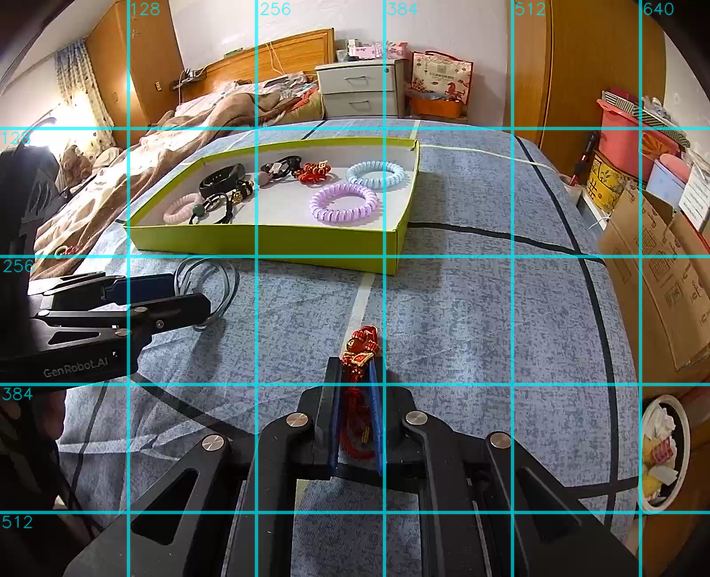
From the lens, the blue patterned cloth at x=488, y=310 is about 13.7 centimetres away.
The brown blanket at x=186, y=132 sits 93.4 centimetres from the camera.
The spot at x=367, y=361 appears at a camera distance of 12.0 centimetres.
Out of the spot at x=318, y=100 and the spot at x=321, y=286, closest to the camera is the spot at x=321, y=286.
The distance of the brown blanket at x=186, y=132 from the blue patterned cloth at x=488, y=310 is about 141.0 centimetres.
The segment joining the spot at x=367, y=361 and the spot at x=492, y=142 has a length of 34.3 centimetres.
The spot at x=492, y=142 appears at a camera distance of 28.9 centimetres.
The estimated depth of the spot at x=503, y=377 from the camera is 11.3 centimetres.
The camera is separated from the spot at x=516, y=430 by 9.6 centimetres.
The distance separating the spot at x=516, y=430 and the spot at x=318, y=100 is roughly 151.1 centimetres.
